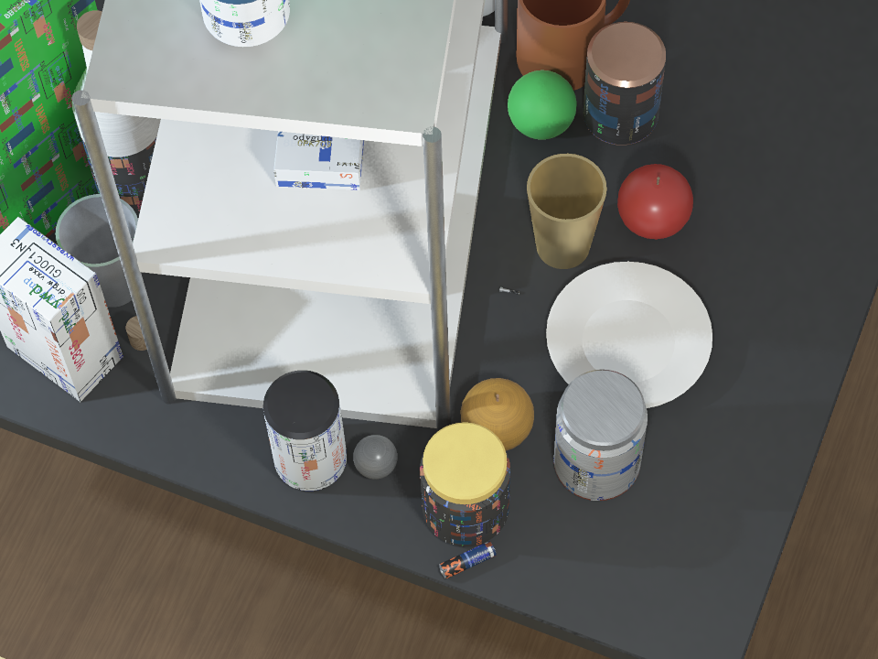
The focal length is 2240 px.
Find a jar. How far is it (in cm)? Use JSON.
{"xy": [600, 435], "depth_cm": 190.8}
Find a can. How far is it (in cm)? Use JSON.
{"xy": [624, 82], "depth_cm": 208.5}
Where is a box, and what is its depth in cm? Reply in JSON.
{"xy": [54, 311], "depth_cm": 192.4}
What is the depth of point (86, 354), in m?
2.018
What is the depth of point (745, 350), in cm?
207.8
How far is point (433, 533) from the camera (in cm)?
199.3
